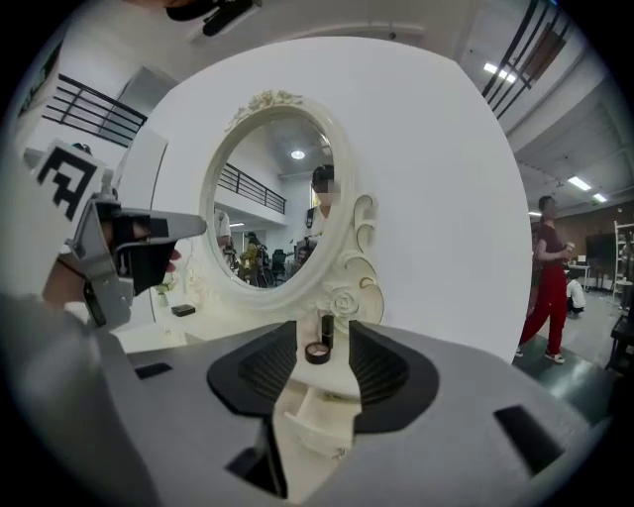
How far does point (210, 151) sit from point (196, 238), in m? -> 0.33
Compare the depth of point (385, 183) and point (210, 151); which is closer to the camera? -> point (385, 183)
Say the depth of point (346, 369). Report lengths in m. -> 0.21
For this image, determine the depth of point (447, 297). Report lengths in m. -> 0.29
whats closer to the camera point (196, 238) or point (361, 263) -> point (361, 263)
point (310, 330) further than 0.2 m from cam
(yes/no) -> Yes.
